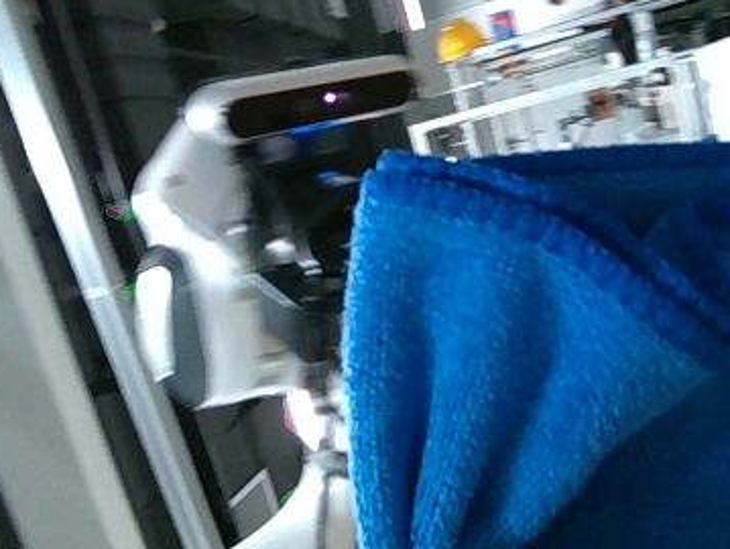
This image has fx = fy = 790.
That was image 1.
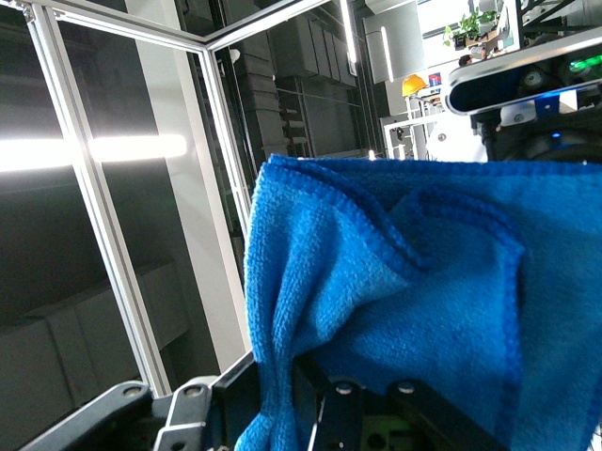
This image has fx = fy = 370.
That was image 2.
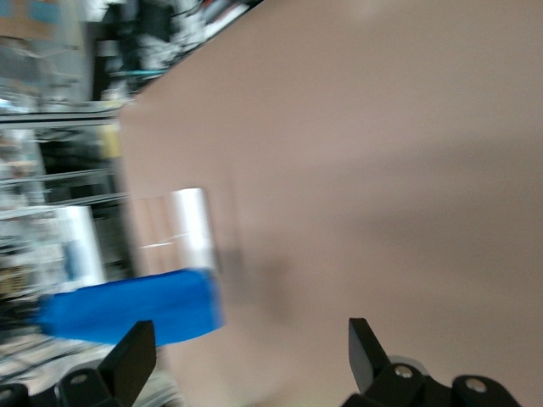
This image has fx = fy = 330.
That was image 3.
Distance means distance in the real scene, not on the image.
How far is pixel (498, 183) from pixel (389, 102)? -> approximately 163 millimeters
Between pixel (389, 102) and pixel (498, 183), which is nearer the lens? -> pixel (498, 183)
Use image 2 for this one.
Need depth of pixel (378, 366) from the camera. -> approximately 125 millimeters
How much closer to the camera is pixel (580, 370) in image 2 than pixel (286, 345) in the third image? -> 563 millimeters
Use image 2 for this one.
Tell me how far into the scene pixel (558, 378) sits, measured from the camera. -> approximately 125 millimeters
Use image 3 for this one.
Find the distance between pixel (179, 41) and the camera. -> approximately 792 millimeters
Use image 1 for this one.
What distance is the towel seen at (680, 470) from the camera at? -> approximately 128 millimeters
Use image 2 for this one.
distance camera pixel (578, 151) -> approximately 194 millimeters
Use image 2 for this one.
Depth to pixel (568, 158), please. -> approximately 195 millimeters
